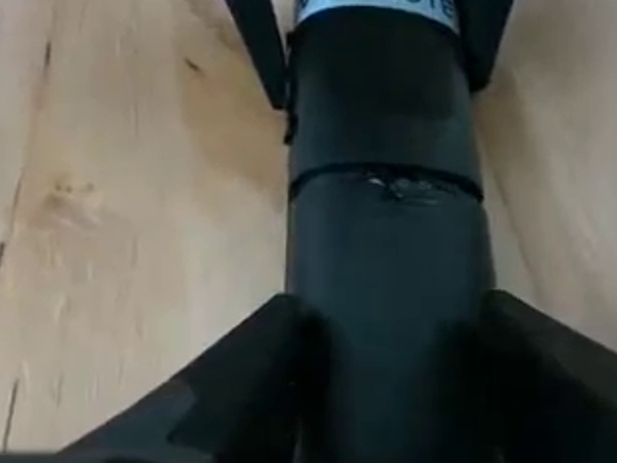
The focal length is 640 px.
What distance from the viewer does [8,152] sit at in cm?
15.9

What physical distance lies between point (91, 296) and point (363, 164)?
0.066m

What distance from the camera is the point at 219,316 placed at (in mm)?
136

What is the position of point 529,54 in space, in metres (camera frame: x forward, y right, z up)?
(0.168, 0.060, 0.048)

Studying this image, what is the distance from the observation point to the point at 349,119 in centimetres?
12.9

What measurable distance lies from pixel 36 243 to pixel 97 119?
0.036m

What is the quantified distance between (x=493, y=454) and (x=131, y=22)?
5.75 inches

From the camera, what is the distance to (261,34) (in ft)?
0.484

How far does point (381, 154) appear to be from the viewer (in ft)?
0.406

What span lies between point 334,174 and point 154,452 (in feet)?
0.243

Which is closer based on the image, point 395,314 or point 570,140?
point 395,314

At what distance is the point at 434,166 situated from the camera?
0.123 meters

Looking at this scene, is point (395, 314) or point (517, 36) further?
point (517, 36)

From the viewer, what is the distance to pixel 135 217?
0.488ft

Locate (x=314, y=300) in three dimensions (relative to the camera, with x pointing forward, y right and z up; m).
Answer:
(0.111, 0.001, -0.012)

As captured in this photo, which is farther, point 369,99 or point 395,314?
point 369,99

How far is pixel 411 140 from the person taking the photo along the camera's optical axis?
0.126 m

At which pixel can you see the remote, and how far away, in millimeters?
[383, 221], 115 millimeters
